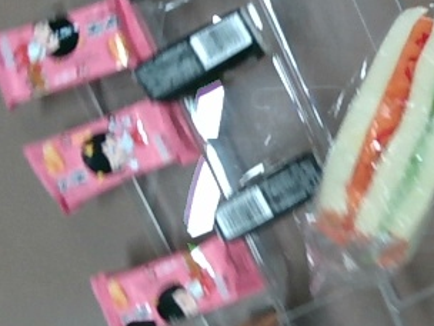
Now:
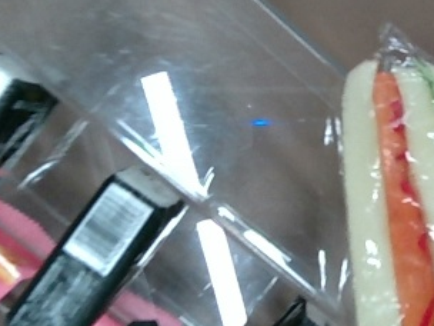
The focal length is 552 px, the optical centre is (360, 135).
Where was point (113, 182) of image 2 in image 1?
[236, 13]
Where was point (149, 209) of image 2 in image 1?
[250, 39]
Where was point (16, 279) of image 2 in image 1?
[124, 64]
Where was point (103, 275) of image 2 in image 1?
[205, 68]
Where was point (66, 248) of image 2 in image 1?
[191, 39]
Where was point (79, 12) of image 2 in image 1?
out of view
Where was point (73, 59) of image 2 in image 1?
out of view
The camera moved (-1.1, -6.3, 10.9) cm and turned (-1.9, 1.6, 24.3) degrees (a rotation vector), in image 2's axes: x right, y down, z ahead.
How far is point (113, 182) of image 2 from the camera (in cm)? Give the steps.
Match in image 1: (236, 13)
Lens distortion: small
Corrected for the turn = (236, 13) rotated by (1.9, -1.6, -24.3) degrees = (176, 59)
Shift in y = 59 − 182 = -123 px
Pixels from centre = 59 − 135 = -76 px
Depth = (focal length × move down − pixels from centre × move ahead) / shift = (552 × (-6.3) − (-76) × 10.9) / (-123) = (-3477.6 − (-828.4)) / (-123) = -2649.2 / (-123) = 21.5 cm
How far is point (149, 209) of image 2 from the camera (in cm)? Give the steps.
Match in image 1: (250, 39)
Lens distortion: small
Corrected for the turn = (250, 39) rotated by (1.9, -1.6, -24.3) degrees = (200, 78)
Shift in y = 78 − 209 = -131 px
Pixels from centre = 78 − 135 = -57 px
Depth = (focal length × move down − pixels from centre × move ahead) / shift = (552 × (-6.3) − (-57) × 10.9) / (-131) = (-3477.6 − (-621.3)) / (-131) = -2856.3 / (-131) = 21.8 cm
